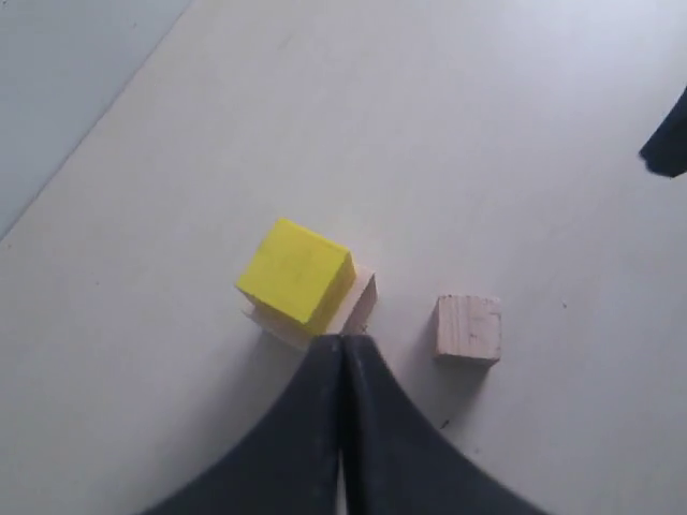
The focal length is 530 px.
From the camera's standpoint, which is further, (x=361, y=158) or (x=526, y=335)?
(x=361, y=158)

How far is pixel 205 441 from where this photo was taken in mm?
459

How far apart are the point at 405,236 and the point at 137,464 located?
12.23 inches

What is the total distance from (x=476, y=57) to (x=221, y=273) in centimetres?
35.4

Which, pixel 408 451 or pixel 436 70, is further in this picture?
pixel 436 70

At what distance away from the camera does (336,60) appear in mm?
594

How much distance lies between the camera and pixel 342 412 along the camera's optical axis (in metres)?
0.102

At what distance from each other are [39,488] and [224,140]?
365 millimetres

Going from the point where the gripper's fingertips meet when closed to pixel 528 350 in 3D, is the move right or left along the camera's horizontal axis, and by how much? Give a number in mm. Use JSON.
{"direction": "right", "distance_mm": 161}

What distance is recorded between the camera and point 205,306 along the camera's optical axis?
505 millimetres

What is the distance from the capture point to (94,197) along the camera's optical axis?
22.04 inches

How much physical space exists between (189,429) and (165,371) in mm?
57

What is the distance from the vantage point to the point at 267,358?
48.0cm

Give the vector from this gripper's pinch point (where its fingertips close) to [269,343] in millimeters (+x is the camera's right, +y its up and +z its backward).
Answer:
(-67, -70, -365)

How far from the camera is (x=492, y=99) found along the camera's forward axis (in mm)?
556

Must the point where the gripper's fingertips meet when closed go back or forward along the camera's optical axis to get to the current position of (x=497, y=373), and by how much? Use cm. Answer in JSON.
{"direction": "forward", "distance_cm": 33.7}

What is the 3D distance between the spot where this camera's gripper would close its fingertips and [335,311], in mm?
291

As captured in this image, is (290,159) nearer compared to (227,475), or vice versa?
(227,475)

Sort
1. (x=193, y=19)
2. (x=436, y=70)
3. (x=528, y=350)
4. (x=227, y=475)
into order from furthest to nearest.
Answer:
(x=193, y=19)
(x=436, y=70)
(x=528, y=350)
(x=227, y=475)

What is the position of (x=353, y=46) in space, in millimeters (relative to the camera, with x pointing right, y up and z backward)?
(14, 211, -598)

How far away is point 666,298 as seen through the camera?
465 mm

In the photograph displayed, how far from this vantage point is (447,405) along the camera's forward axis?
0.451 metres

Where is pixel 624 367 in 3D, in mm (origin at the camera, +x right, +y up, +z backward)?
(238, -113, -449)

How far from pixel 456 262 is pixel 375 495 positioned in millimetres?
447

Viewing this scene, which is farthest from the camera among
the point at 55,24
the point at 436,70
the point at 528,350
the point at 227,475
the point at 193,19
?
the point at 193,19

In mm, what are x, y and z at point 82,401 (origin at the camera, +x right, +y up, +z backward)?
(-234, -152, -483)

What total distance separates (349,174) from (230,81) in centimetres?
18.3
